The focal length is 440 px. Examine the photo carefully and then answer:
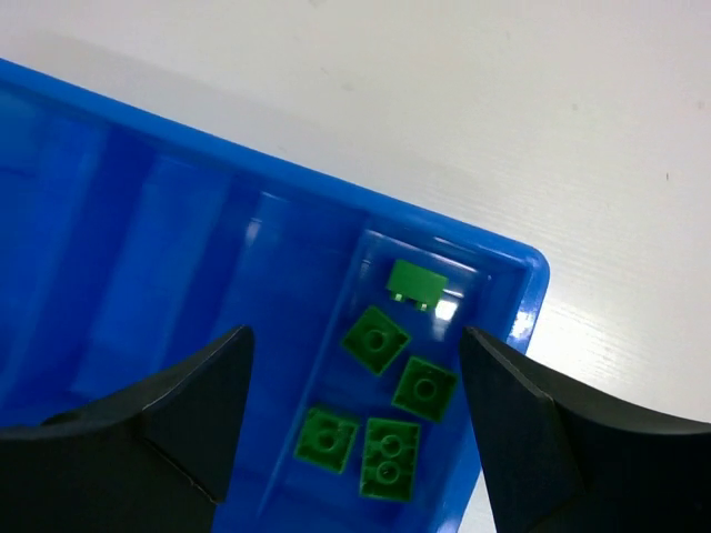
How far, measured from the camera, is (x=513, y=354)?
112mm

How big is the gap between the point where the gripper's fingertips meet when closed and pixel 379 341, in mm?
119

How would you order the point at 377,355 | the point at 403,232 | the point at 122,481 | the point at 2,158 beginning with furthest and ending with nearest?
the point at 2,158 > the point at 377,355 > the point at 403,232 > the point at 122,481

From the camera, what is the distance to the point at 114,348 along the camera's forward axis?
303 millimetres

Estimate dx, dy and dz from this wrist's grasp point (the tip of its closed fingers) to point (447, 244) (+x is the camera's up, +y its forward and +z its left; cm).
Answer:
(3.5, 7.3, -4.5)

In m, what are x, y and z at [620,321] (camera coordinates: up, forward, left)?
(-0.032, 0.277, -0.164)

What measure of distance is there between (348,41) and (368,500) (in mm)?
306

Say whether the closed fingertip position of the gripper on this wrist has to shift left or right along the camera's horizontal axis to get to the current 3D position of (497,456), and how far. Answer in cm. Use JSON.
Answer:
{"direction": "right", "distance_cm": 3.7}

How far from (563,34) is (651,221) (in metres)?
0.136

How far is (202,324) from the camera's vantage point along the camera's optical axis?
279mm

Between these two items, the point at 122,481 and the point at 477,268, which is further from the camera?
the point at 477,268

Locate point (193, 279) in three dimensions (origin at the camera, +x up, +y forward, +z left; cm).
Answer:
(-0.4, 24.9, 9.7)

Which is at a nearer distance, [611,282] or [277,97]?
[611,282]

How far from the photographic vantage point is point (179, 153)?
0.272 meters

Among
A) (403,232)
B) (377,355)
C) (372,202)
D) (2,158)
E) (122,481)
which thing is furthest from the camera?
(2,158)

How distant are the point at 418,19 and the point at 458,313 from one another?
20.2 centimetres

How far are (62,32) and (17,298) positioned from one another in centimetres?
19.9

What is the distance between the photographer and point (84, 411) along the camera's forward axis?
0.078 m

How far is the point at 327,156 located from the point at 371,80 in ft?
0.197

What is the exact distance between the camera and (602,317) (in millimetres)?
278

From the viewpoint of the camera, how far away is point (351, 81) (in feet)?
0.982

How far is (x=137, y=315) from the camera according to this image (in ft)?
0.992

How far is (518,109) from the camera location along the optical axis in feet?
0.946

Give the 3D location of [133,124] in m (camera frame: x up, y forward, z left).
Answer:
(0.076, 0.224, 0.119)

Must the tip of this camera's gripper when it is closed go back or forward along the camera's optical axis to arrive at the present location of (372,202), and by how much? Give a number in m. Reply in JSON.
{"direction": "forward", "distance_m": 0.059}

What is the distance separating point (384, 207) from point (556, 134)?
0.152 meters

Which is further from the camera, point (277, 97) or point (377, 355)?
point (277, 97)
